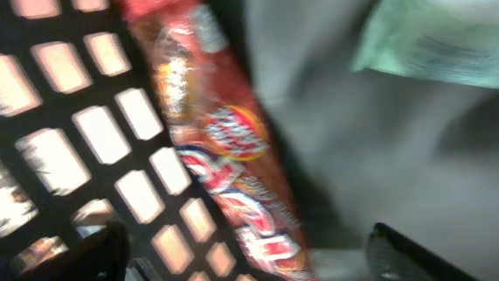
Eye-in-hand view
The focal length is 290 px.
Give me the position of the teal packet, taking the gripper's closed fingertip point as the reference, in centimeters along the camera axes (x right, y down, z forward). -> 5.7, -6.3, -1.5
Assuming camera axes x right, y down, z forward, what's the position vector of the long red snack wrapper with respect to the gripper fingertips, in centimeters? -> -1.6, -4.7, 4.1
